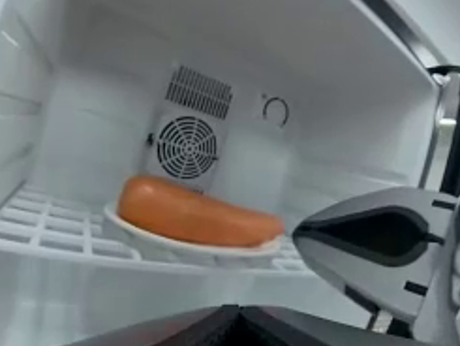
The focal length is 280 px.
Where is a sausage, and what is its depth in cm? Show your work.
Pixel: (160, 207)
Edges: (192, 241), (206, 199)
Span in the image = √((206 - 192)² + (241 - 199)²) = 44 px
Physical span ≈ 3.7 cm
Distance = focal length · physical span / span in the image = 280 · 3.7 / 44 = 23.5 cm
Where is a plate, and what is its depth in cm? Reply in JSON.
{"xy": [265, 251], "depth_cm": 25.7}
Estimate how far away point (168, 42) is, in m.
0.33
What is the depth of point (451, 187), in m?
0.25
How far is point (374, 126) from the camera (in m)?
0.33
